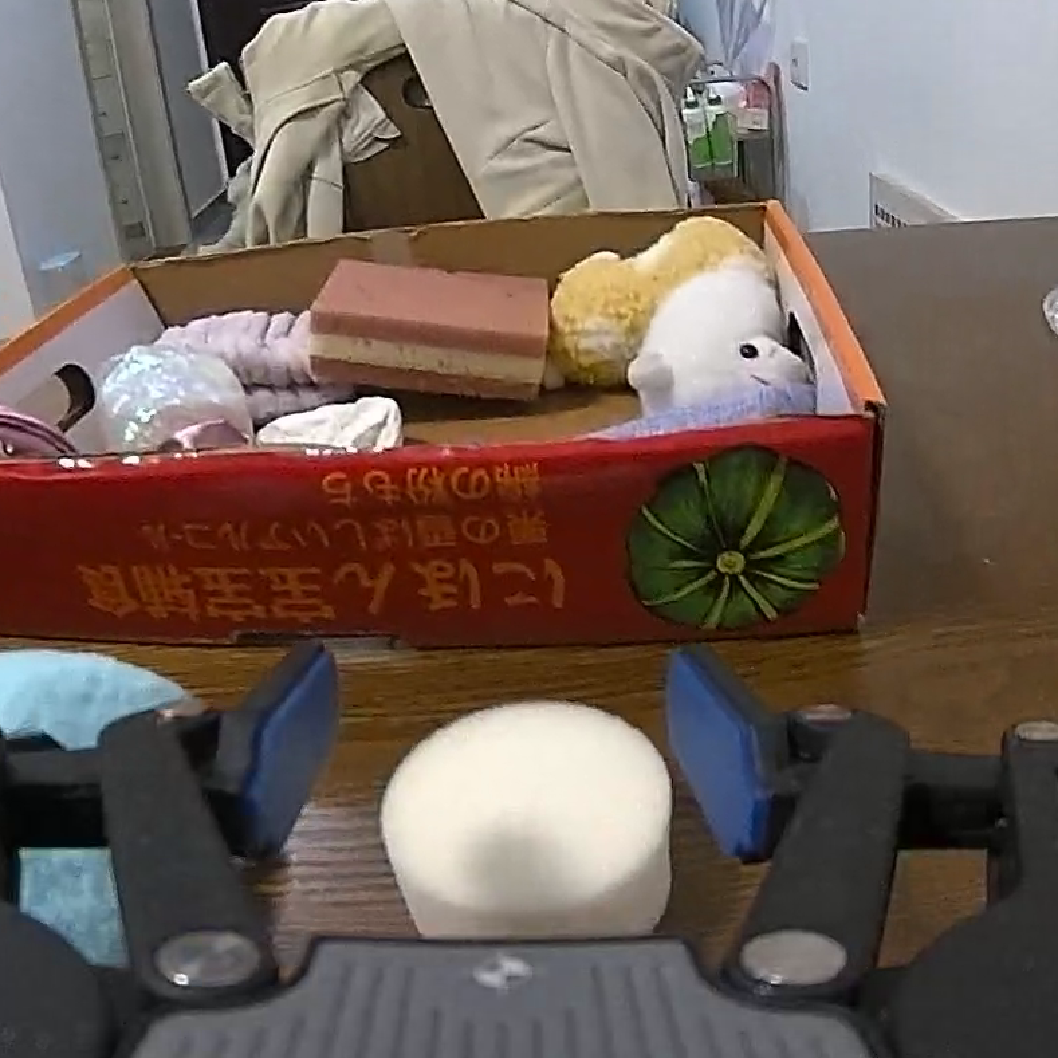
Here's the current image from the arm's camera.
**If this photo were printed on thin paper, held up to a light and viewed from the back, on which side would the red box at column 370, row 551 be: right or left?**
right

**Pulled directly away from the camera, would the pink sponge lead the way ahead of the beige coat?**
no

**If I exchange the positions of the pink sponge and the white plush at column 719, row 350, which way does the pink sponge travel in this photo, right or left?**
right

**A box must be placed so both the shiny pouch and the white plush at column 719, row 350 are to its right in the image. Which one should it sit just beside, the white plush at column 719, row 350 or the shiny pouch?**
the shiny pouch

**Would the pink sponge need a longer hook than the white foam puck to pull it in to the camera?**
yes

**If the white foam puck and the shiny pouch were packed in a box in reverse order from how the photo shows them, which side would the white foam puck be on, right or left?**
left

